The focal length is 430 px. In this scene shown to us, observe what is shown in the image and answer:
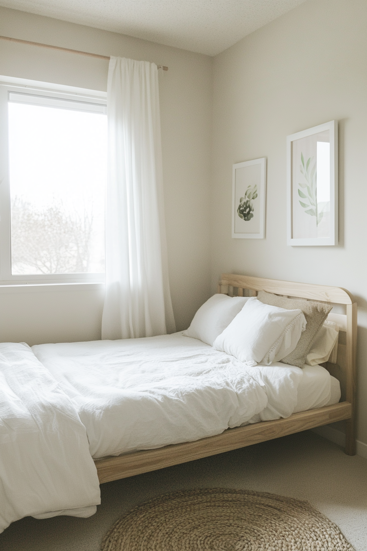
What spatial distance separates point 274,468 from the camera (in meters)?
2.27

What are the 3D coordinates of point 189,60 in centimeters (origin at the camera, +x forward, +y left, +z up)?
(351, -5, 177)

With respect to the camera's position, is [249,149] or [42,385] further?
[249,149]

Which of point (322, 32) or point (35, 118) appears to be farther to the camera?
point (35, 118)

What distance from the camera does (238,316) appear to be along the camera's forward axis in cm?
270

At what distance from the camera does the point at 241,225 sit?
3.33 metres

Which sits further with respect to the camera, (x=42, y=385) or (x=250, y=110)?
(x=250, y=110)

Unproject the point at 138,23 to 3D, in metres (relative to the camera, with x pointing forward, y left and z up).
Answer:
(3.04, 0.32, 1.80)

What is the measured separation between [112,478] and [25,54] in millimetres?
2710

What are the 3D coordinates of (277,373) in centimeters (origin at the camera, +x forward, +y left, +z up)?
(223, -49, -51)

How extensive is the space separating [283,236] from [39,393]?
6.18 feet

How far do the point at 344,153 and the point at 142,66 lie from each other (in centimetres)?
168

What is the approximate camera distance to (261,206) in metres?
3.10

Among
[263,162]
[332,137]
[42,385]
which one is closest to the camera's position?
[42,385]

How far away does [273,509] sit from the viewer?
75.0 inches

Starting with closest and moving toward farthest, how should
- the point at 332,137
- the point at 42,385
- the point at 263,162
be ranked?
the point at 42,385 → the point at 332,137 → the point at 263,162

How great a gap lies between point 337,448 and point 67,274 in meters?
2.18

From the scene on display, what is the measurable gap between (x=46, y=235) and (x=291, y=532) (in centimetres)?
242

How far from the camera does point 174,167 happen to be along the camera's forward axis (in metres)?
3.50

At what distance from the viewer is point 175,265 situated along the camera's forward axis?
11.6 feet

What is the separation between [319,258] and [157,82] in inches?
72.2

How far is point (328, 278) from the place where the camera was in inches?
102

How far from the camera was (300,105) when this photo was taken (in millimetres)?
2758
